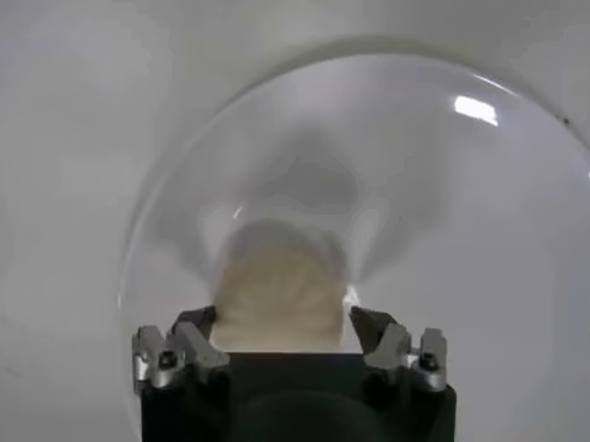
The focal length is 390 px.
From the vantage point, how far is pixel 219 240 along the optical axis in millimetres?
245

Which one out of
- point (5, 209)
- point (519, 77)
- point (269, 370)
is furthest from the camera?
point (519, 77)

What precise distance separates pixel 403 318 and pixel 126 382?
18.5 centimetres

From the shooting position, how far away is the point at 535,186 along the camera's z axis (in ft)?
0.85

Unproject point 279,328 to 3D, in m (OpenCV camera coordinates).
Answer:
(-0.010, 0.063, 0.229)

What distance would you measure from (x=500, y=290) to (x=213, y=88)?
22.9 cm

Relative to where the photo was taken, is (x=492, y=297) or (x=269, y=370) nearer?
(x=269, y=370)

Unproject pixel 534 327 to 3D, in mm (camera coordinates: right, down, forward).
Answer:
(156, 70, 268)

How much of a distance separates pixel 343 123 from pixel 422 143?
52 mm

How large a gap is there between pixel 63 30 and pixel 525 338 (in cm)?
36.2

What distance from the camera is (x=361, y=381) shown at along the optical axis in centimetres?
15.2

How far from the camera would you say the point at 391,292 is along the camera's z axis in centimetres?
26.1

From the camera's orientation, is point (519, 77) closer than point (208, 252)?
No

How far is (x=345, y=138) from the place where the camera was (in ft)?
0.81

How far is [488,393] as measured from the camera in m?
0.27

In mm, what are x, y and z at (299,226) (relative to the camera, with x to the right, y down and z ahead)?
(2, 3, 253)

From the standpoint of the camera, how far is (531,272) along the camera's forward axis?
0.873 feet

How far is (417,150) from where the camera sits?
0.833 feet

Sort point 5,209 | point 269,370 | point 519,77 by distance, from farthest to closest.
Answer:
point 519,77 → point 5,209 → point 269,370

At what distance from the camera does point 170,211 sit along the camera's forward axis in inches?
9.07

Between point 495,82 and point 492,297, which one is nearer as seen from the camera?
point 495,82

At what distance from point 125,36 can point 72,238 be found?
0.443ft

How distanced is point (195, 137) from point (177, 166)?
0.02 metres
